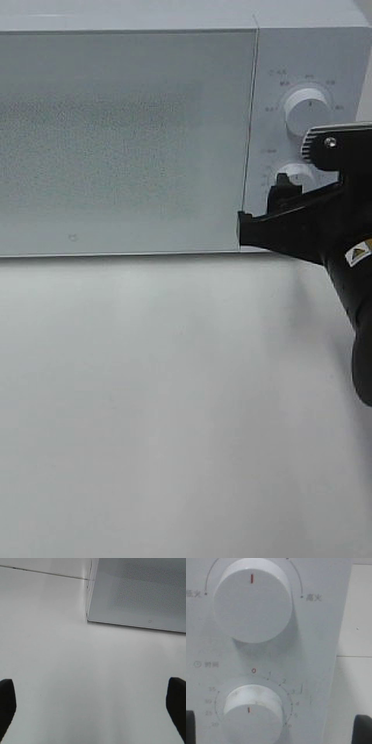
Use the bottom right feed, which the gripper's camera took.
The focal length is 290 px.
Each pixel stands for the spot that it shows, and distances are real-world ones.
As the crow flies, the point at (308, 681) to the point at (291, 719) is 3 cm.
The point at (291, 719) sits 17 cm from the camera.
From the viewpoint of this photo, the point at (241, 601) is 12 cm away.
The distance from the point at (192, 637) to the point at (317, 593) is 7 cm.
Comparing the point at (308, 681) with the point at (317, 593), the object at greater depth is the point at (308, 681).
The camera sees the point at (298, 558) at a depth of 13 cm.
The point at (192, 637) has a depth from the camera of 15 cm.
